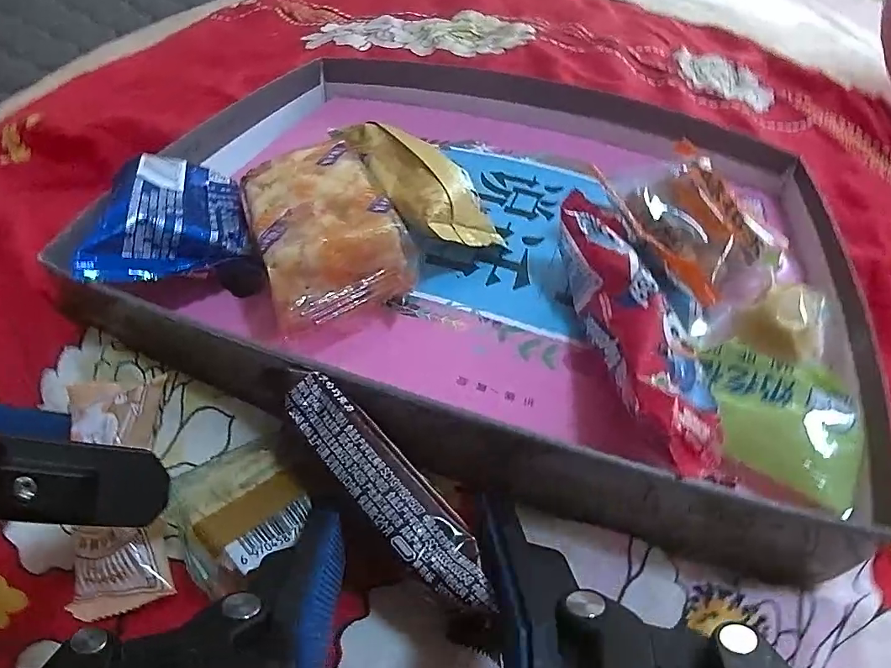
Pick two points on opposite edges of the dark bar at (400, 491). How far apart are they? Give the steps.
Physical size ≈ 1.5 cm
Edges: (367, 520), (422, 474)
Apparent size = sqrt((422 - 367)^2 + (520 - 474)^2) = 72 px
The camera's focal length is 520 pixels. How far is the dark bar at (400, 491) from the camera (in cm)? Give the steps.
Distance = focal length * physical size / apparent size = 520 * 1.5 / 72 = 10.8 cm
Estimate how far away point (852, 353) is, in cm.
13.3
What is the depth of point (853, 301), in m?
0.140
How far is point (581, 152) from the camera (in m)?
0.248
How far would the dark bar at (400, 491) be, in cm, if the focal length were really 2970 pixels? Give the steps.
Distance = focal length * physical size / apparent size = 2970 * 1.5 / 72 = 61.9 cm
